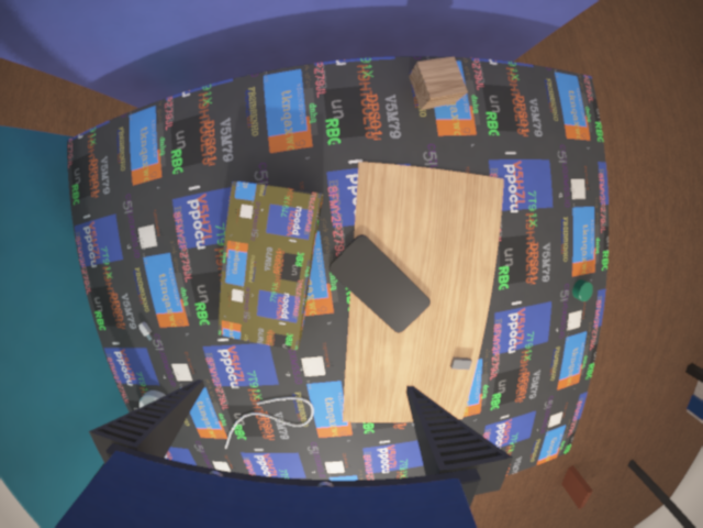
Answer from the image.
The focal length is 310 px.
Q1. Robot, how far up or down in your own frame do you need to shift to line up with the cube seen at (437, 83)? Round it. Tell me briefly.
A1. Move 26 cm up.

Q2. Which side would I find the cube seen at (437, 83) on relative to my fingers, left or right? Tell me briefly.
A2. It's right for the cube seen at (437, 83).

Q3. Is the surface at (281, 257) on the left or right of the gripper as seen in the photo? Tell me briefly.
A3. Left, judging by the image.

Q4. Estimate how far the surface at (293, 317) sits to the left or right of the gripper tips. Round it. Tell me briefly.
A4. I'd say 5 cm to the left.

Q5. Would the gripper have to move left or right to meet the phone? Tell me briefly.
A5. My answer: right.

